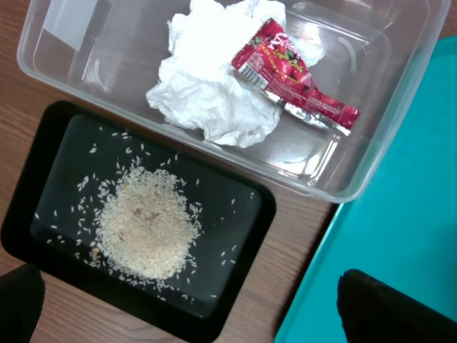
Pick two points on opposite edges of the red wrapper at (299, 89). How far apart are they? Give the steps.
True size: about 13.0 cm
Opposite edges: (251, 41), (343, 133)
Size in pixels = sqrt((343 - 251)^2 + (133 - 41)^2) = 130 px
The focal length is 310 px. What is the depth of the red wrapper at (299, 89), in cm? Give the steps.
Distance = focal length * true size / size in pixels = 310 * 13.0 / 130 = 31.0 cm
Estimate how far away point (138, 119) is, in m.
0.302
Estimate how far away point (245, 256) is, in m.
0.355
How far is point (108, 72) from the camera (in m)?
0.364
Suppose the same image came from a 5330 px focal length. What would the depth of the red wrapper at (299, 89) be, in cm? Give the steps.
Distance = focal length * true size / size in pixels = 5330 * 13.0 / 130 = 533.0 cm
